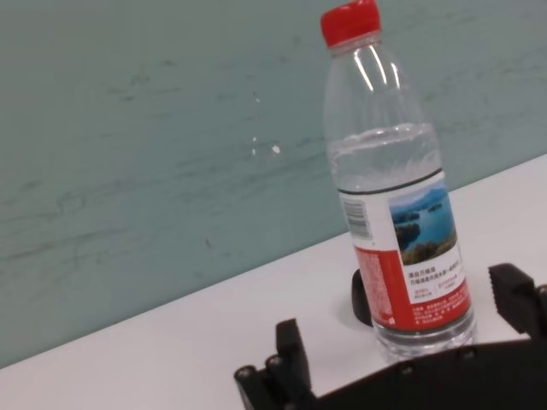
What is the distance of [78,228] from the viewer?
51.5 centimetres

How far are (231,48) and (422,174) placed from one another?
0.33 metres

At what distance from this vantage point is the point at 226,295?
536mm

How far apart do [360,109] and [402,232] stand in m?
0.07

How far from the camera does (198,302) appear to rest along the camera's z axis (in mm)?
535

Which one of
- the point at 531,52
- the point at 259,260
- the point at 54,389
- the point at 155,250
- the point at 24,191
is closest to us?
the point at 54,389

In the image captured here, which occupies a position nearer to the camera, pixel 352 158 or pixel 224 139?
pixel 352 158

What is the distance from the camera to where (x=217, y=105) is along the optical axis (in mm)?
547

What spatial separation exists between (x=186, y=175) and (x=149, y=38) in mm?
140

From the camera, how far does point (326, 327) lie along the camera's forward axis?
1.363 feet

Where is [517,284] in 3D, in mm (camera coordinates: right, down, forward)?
(83, 24, 180)

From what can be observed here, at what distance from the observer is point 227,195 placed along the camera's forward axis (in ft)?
1.86

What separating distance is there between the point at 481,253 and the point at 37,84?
0.44 m

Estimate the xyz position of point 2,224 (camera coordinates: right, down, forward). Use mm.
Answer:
(-262, 9, 490)

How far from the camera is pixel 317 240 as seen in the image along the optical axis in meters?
0.61

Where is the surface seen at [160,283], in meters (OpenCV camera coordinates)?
(-0.128, 0.074, 0.553)

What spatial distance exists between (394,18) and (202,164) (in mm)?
284

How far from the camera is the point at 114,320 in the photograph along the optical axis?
54.1 centimetres

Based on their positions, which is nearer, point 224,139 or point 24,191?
point 24,191

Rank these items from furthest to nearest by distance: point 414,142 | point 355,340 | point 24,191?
point 24,191
point 355,340
point 414,142

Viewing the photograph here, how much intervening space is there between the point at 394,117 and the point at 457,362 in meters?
0.17

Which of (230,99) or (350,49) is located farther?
(230,99)

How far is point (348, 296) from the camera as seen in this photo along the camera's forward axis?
458 millimetres
